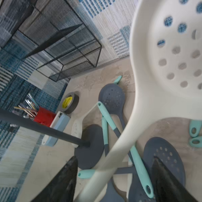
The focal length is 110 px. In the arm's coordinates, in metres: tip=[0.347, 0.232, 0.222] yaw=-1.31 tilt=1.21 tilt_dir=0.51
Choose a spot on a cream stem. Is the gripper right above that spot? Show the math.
Cream stem: at (123, 145)
Going straight down, the gripper lands at: (115, 164)
Gap right in the image ≈ 0.017 m
Gap up in the image ≈ 0.008 m
Image right, in the arm's axes = (cos(yaw), sin(yaw)) = (cos(-1.31), sin(-1.31)) = (0.258, -0.966)
Image up, in the arm's axes = (-sin(yaw), cos(yaw)) = (0.966, 0.258)
Move = gap right · image right + gap up · image up = 0.017 · (0.258, -0.966) + 0.008 · (0.966, 0.258) = (0.012, -0.014) m
Goal = tip + move = (0.347, 0.232) + (0.012, -0.014) = (0.359, 0.218) m
Length of the move = √(0.012² + (-0.014)²) = 0.018 m
Lined up (within 0.02 m)? 0.018 < 0.02, so yes
